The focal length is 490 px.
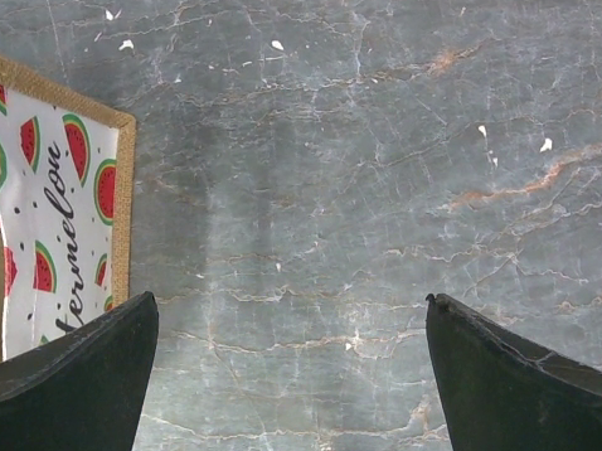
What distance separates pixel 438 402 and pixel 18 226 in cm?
30.3

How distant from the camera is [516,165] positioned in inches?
14.16

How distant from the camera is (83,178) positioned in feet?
1.036

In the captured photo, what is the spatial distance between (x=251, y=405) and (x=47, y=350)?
0.956 ft

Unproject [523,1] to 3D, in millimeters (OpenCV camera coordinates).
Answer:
(158, -159, 359)

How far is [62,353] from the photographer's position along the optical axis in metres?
0.096

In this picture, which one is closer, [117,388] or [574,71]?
[117,388]

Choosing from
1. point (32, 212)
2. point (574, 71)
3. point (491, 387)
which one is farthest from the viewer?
point (574, 71)

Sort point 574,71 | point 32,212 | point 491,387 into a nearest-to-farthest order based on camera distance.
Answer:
point 491,387, point 32,212, point 574,71

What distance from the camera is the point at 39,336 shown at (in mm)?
242

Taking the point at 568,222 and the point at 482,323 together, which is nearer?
the point at 482,323

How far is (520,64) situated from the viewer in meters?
0.359

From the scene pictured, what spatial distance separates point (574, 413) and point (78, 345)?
92mm

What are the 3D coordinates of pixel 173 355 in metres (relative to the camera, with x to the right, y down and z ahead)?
(-0.098, 0.100, 0.368)

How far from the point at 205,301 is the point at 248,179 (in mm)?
97

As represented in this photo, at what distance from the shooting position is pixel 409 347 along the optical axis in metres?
0.363

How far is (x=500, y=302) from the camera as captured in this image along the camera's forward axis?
0.361m

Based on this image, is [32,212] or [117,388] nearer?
[117,388]

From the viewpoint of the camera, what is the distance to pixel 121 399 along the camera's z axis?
4.58 inches

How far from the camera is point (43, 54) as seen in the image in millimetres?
369

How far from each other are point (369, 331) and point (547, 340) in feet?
0.432

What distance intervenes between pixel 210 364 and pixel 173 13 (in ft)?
0.859

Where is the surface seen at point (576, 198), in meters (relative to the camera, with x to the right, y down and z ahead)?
(0.200, -0.019, 0.359)
